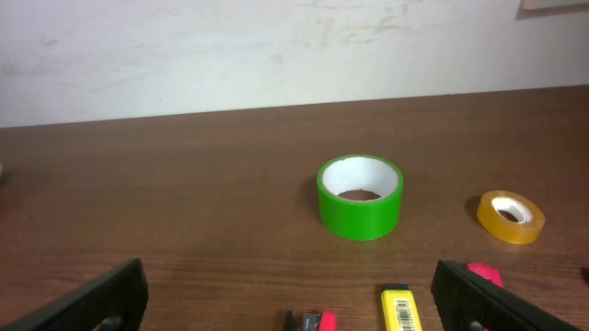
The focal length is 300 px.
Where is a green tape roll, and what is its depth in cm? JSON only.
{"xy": [359, 220], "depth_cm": 29.4}
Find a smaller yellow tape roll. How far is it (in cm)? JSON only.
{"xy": [516, 233], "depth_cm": 28.0}
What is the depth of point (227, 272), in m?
0.296
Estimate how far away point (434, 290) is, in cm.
9.5
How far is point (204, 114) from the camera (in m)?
0.631
